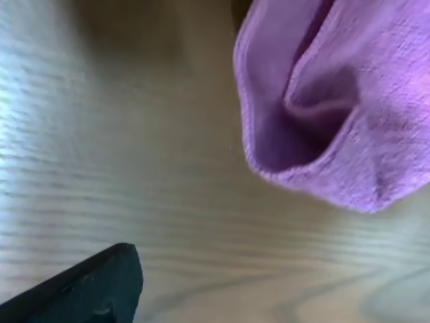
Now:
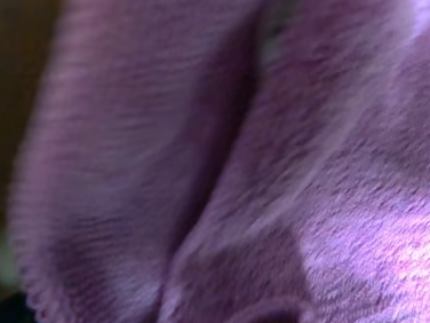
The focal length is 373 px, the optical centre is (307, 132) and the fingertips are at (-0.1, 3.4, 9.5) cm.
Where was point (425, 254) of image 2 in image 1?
out of view
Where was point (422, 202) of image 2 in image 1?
out of view
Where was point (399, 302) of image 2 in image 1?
[419, 130]
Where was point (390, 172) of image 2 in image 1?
[421, 40]
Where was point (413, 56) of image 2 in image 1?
out of view
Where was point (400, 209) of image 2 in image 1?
[425, 67]
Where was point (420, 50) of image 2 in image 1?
out of view
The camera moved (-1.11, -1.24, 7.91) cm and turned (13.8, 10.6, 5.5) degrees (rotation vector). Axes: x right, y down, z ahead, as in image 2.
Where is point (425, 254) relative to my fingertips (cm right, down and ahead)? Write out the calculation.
In image 1: out of view, so can't triangulate
Depth by eye ≈ 12.2 cm
Right of the camera = (x - centre x) * depth / focal length = (425 - 307) * 12.2 / 373 = 3.9 cm
Down from the camera = (y - centre y) * depth / focal length = (254 - 132) * 12.2 / 373 = 4.0 cm
From the fingertips = (right, down, depth) - fingertips = (3.9, 4.0, 12.2) - (-0.1, 3.4, 9.5) = (4.0, 0.6, 2.7) cm
If I closed now, would that point be between the fingertips? no
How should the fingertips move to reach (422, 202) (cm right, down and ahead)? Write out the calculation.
In image 1: out of view, so can't triangulate
Depth by eye ≈ 11.6 cm
Right of the camera = (x - centre x) * depth / focal length = (422 - 307) * 11.6 / 373 = 3.6 cm
Down from the camera = (y - centre y) * depth / focal length = (202 - 132) * 11.6 / 373 = 2.2 cm
From the fingertips = (right, down, depth) - fingertips = (3.6, 2.2, 11.6) - (-0.1, 3.4, 9.5) = (3.7, -1.2, 2.1) cm
If I closed now, would that point be between the fingertips? no
